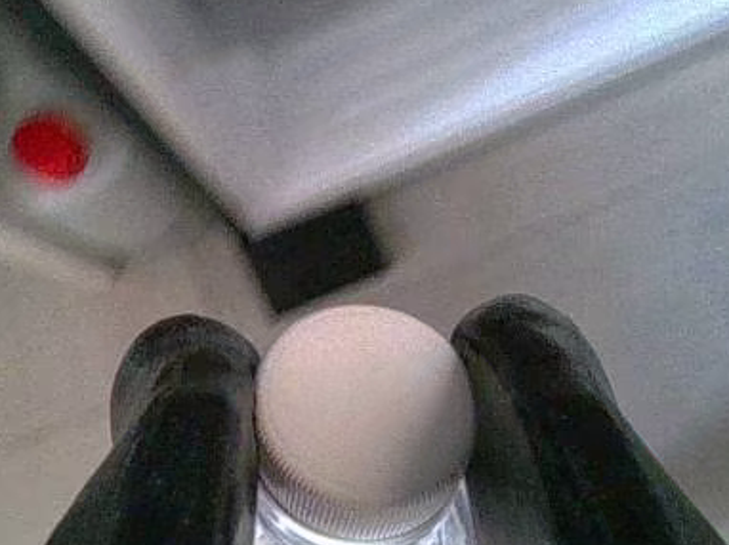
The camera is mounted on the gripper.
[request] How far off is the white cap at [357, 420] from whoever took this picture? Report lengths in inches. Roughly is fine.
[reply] About 3 in.
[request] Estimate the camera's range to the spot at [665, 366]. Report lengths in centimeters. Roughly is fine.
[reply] About 68 cm.
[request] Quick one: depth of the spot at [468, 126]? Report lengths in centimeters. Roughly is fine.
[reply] About 66 cm.
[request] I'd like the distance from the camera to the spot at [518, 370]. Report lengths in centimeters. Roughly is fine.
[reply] About 8 cm.
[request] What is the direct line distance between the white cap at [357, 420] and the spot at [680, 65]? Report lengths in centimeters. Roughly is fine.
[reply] About 70 cm.
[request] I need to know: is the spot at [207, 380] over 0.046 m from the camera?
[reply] Yes.
